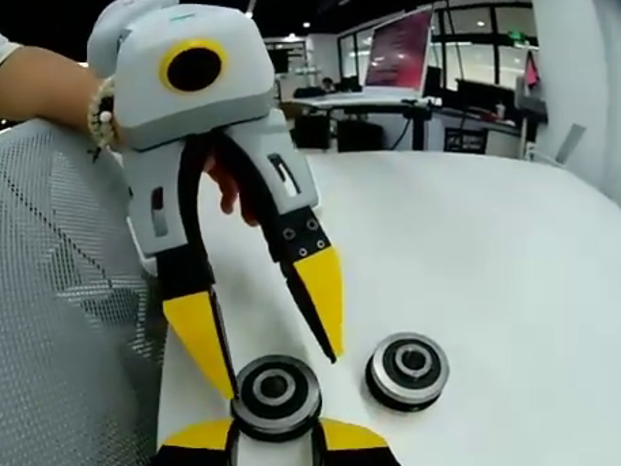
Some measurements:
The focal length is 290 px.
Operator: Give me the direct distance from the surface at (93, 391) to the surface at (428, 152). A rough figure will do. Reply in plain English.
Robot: 635 mm or so.
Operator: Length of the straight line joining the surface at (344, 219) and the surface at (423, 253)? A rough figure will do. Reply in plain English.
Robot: Estimated: 89 mm.
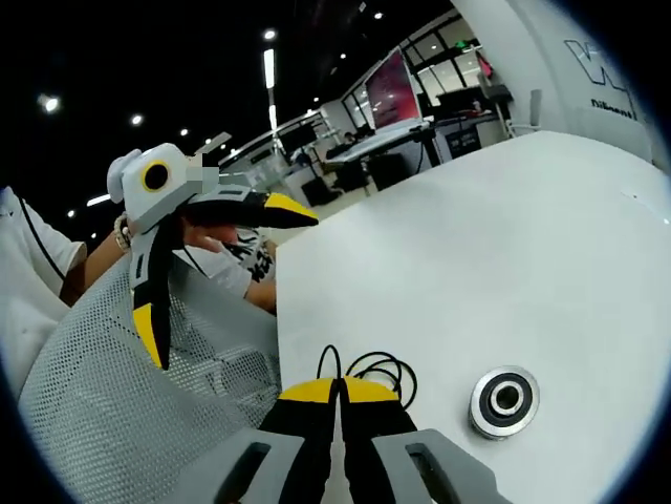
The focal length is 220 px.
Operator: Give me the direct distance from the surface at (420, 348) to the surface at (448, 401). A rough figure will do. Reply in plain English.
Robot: 48 mm or so.
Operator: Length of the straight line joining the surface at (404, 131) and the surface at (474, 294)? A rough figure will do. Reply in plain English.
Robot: Estimated: 466 mm.
